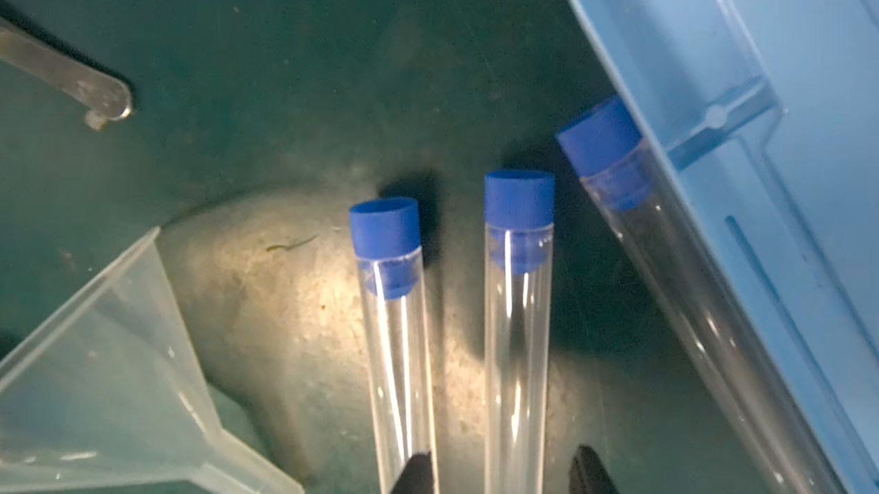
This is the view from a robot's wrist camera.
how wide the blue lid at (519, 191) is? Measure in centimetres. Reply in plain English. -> The blue lid at (519, 191) is approximately 1.5 cm in width.
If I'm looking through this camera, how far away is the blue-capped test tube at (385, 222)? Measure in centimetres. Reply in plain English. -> The distance between the lens and the blue-capped test tube at (385, 222) is 10.2 cm.
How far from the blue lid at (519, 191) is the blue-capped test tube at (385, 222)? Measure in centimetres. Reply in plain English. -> Between the blue-capped test tube at (385, 222) and the blue lid at (519, 191), the distance is 3.0 cm.
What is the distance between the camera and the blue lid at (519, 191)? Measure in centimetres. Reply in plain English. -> The camera's distance to the blue lid at (519, 191) comes out to 10.2 cm.
